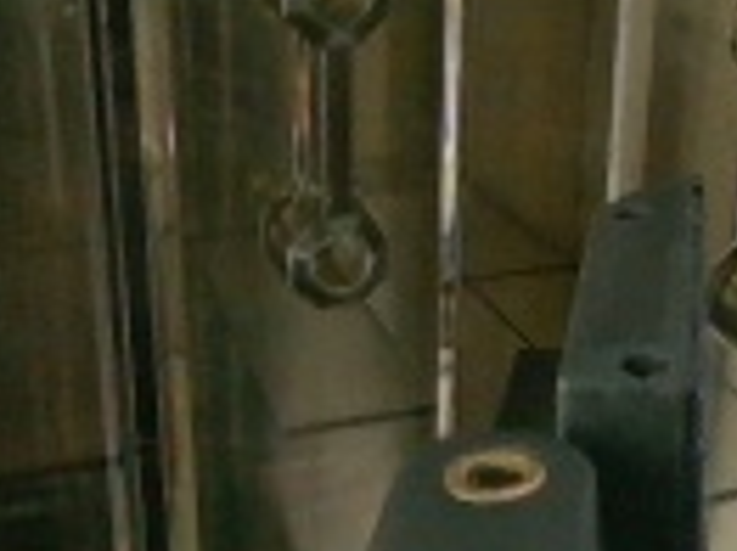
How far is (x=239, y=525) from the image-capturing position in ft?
0.45

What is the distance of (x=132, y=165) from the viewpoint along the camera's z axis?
12.2 cm

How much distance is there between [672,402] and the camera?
0.07 metres

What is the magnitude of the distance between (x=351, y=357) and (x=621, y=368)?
64 millimetres

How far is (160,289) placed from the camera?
0.416 ft

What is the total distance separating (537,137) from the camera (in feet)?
0.44

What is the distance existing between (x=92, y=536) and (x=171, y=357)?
19 mm

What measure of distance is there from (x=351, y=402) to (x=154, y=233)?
0.03m

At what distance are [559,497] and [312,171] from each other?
63 mm

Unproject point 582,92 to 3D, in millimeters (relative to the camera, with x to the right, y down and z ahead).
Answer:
(22, -19, 125)

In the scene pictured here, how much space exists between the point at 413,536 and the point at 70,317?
66mm

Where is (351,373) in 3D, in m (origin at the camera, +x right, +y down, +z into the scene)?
(-0.001, 0.011, 0.137)

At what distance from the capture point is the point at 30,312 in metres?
0.12

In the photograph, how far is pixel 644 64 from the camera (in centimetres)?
12.5

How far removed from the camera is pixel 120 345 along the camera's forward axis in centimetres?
12.7

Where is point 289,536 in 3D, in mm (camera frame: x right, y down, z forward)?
(-7, 27, 133)

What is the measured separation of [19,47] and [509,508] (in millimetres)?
69

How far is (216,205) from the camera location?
0.13 meters
